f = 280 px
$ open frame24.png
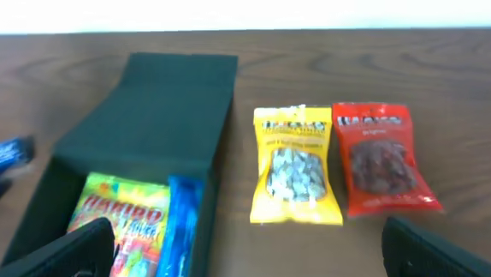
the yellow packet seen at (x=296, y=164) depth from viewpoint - 367 mm.
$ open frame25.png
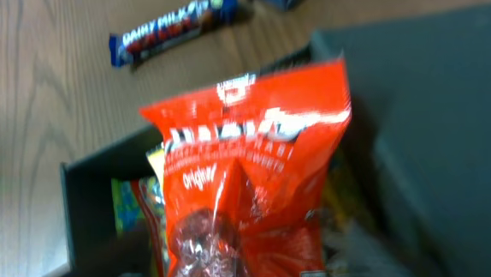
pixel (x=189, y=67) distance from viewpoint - 278 mm.
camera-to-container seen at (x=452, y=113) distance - 142 mm.
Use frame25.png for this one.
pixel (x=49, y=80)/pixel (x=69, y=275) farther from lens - Pixel (x=49, y=80).
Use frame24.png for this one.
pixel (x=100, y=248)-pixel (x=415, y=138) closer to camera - Pixel (x=100, y=248).
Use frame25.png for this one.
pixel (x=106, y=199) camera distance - 205 mm.
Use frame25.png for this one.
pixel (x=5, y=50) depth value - 387 mm.
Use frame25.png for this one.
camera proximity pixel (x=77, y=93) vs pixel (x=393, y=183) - Pixel (x=393, y=183).
